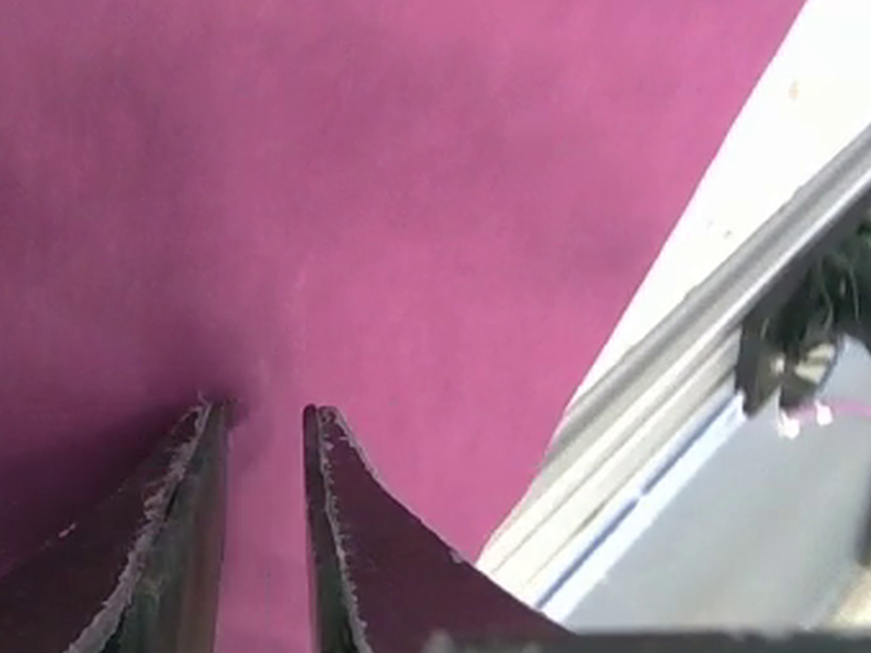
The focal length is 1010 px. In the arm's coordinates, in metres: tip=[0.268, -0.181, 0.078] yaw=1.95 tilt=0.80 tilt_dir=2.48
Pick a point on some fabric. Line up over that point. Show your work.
Fabric: pixel (34, 37)
Where the gripper would land: (231, 389)
Offset right in the picture ≈ -0.026 m
Offset up in the picture ≈ 0.059 m
Picture right, in the arm's axes = (cos(yaw), sin(yaw)) = (cos(1.95), sin(1.95)) = (-0.370, 0.929)
Picture up, in the arm's axes = (-sin(yaw), cos(yaw)) = (-0.929, -0.370)
Move = offset right × picture right + offset up × picture up = -0.026 × (-0.370, 0.929) + 0.059 × (-0.929, -0.370) = (-0.045, -0.046) m
Goal = tip + move = (0.268, -0.181) + (-0.045, -0.046) = (0.223, -0.227) m
Length of the move = √((-0.045)² + (-0.046)²) = 0.064 m
Already lined up (within 0.02 m)? 0.064 ≥ 0.02, so no
